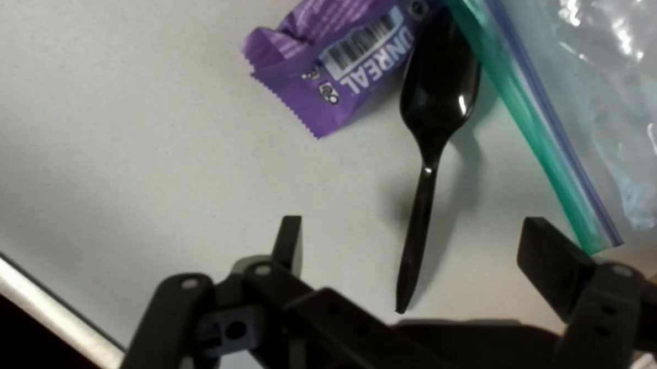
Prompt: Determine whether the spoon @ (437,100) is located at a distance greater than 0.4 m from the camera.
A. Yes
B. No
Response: B.

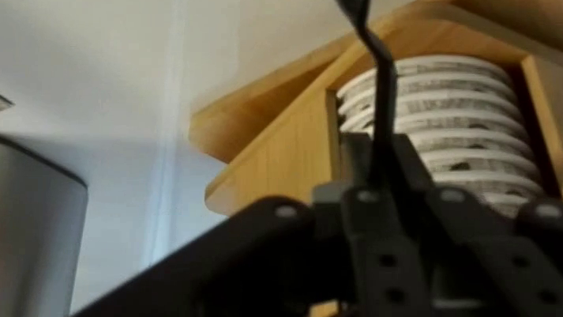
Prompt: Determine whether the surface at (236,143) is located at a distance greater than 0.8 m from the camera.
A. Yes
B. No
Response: B.

